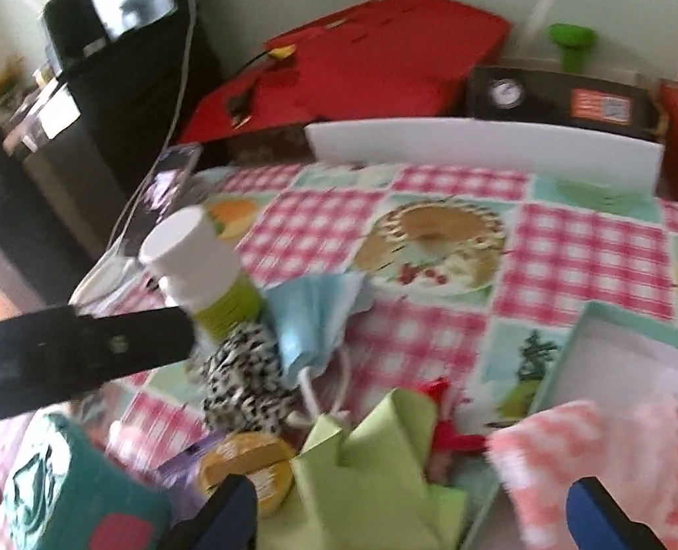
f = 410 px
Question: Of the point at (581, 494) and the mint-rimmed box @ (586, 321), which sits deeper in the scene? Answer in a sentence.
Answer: Of the point at (581, 494) and the mint-rimmed box @ (586, 321), the more remote from the camera is the mint-rimmed box @ (586, 321).

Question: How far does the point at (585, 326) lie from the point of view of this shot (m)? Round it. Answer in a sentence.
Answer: The camera is separated from the point at (585, 326) by 0.19 m.

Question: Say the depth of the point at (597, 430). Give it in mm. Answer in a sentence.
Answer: Measured from the camera, the point at (597, 430) is 133 mm away.

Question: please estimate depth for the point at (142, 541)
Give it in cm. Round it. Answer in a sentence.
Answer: From the viewpoint of this photo, the point at (142, 541) is 18 cm away.

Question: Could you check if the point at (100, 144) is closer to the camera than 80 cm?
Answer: Yes.

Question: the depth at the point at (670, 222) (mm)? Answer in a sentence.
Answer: The depth of the point at (670, 222) is 248 mm.

